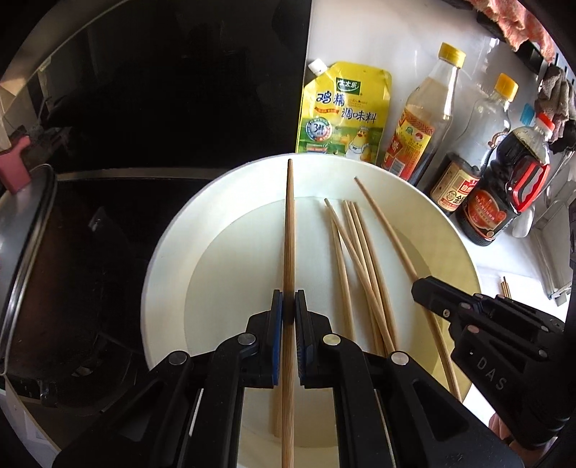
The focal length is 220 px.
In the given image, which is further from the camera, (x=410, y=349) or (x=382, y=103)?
(x=382, y=103)

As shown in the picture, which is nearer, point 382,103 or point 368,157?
point 382,103

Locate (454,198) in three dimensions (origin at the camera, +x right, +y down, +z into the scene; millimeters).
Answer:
(249, -64, 259)

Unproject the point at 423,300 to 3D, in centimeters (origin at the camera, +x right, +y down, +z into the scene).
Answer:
(9.4, 4.1, 12.8)

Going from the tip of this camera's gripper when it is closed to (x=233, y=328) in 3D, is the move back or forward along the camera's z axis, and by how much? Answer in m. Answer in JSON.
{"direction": "forward", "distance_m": 0.041}

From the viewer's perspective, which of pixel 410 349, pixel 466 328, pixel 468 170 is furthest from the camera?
pixel 468 170

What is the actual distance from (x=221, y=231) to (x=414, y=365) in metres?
0.205

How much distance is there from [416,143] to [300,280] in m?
0.213

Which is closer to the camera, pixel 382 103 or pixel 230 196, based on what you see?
pixel 230 196

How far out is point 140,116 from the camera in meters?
0.219

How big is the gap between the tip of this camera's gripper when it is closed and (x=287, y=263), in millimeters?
22

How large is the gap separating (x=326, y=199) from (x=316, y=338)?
19.3 centimetres

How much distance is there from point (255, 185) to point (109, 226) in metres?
0.177

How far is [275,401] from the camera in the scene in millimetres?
141

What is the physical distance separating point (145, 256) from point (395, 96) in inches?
15.51

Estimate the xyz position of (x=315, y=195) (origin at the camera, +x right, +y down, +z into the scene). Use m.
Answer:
(0.031, -0.053, 0.251)

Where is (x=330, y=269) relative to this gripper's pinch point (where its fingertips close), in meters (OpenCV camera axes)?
(0.041, -0.007, 0.079)

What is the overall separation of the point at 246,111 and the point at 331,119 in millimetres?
120

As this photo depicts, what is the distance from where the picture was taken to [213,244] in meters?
0.213

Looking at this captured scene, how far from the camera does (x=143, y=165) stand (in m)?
0.297

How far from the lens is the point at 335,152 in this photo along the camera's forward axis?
0.296 metres

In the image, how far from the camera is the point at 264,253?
21.3 centimetres

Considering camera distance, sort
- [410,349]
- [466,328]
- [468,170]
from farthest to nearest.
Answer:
[468,170] > [410,349] > [466,328]

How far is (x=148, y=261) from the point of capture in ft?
0.717

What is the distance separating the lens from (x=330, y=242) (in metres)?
0.226

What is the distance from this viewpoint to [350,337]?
170 millimetres

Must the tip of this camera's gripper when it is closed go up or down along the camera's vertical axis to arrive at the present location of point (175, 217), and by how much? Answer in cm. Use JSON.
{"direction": "up", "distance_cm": 5.3}
